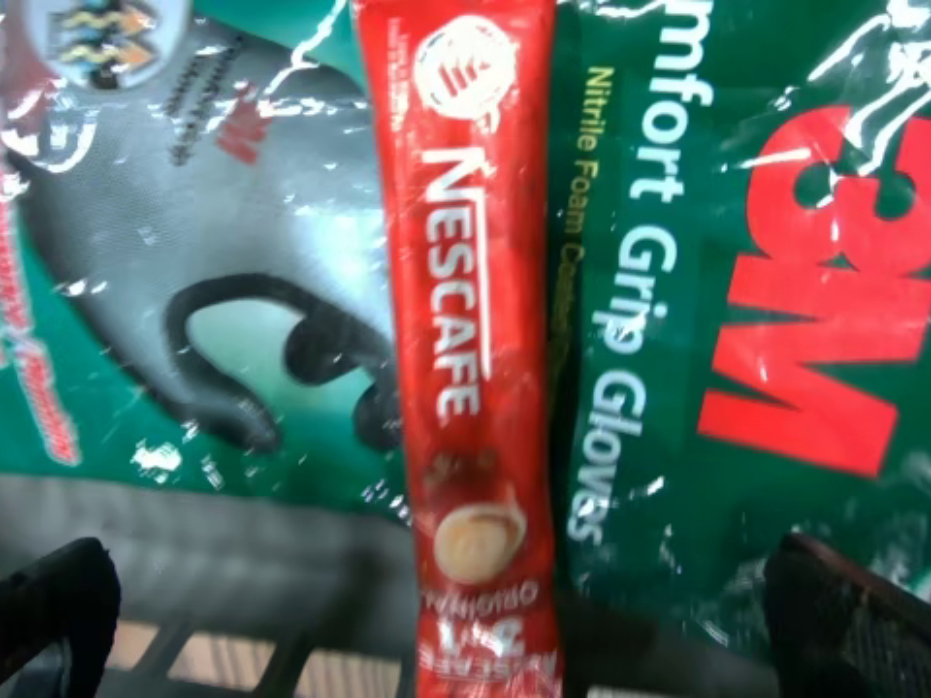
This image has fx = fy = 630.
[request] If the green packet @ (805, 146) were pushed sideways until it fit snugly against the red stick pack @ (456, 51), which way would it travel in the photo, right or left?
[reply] left
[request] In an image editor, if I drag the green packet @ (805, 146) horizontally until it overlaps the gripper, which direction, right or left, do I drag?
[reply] left
